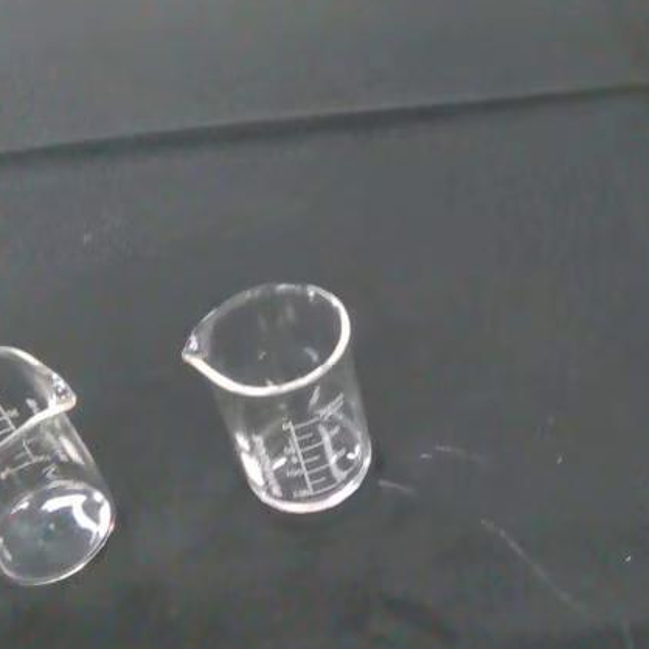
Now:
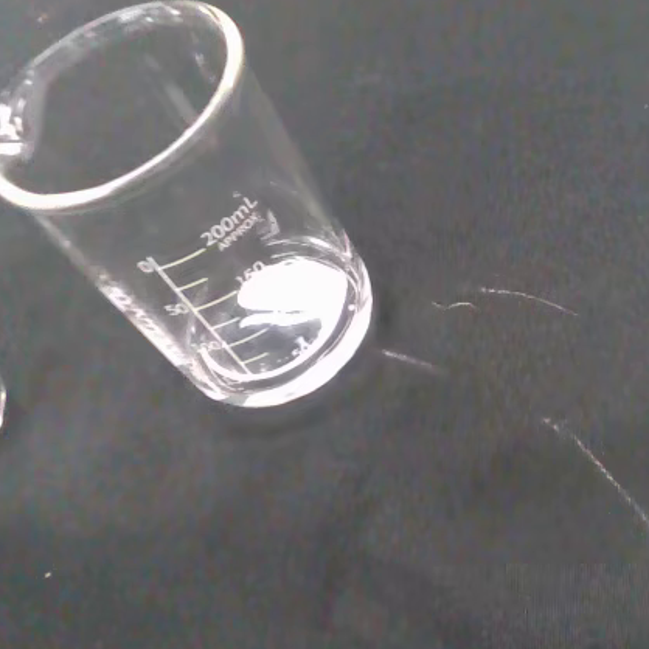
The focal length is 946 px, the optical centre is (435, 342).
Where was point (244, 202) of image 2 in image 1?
[340, 392]
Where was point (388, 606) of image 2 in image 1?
[401, 621]
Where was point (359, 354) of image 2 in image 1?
[364, 483]
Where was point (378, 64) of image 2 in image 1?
[356, 304]
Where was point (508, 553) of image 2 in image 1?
[467, 591]
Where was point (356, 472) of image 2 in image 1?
[372, 549]
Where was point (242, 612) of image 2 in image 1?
[311, 628]
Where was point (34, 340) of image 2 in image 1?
[131, 466]
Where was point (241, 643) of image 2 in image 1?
[312, 645]
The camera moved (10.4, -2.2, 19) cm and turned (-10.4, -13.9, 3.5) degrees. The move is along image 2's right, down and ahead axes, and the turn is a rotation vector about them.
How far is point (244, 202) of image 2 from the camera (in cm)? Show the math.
In image 1: (340, 392)
Lens distortion: small
With the camera's turn undone = (340, 392) rotated by (10.4, 13.9, -3.5) degrees = (569, 217)
Shift in x = 569 - 244 = 325 px
Pixels from centre = 569 - 435 = 134 px
Depth = (focal length * move right - pixels from centre * move ahead) / shift = (946 * 10.4 - 134 * 19) / 325 = (9838.4 - 2546) / 325 = 7292.4 / 325 = 22.4 cm
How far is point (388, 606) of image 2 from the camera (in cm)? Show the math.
In image 1: (401, 621)
Lens distortion: small
With the camera's turn undone = (401, 621) rotated by (10.4, 13.9, -3.5) degrees = (643, 440)
Shift in x = 643 - 388 = 255 px
Pixels from centre = 643 - 435 = 208 px
Depth = (focal length * move right - pixels from centre * move ahead) / shift = (946 * 10.4 - 208 * 19) / 255 = (9838.4 - 3952) / 255 = 5886.4 / 255 = 23.1 cm
